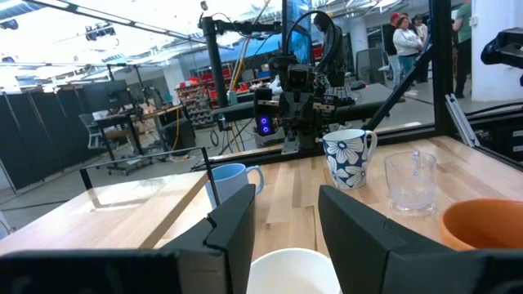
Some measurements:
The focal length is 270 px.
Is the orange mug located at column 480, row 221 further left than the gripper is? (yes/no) no
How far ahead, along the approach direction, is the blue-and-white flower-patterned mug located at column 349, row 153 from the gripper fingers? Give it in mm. 375 mm
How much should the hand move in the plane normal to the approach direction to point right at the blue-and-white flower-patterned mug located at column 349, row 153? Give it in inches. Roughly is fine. right 6 in / down 5 in
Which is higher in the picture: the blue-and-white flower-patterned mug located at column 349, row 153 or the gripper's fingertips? the blue-and-white flower-patterned mug located at column 349, row 153
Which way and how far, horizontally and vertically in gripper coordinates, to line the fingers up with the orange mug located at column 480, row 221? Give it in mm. right 205 mm / down 101 mm
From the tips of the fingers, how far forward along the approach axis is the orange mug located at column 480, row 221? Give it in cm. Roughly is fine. 12 cm
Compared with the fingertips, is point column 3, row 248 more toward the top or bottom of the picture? bottom
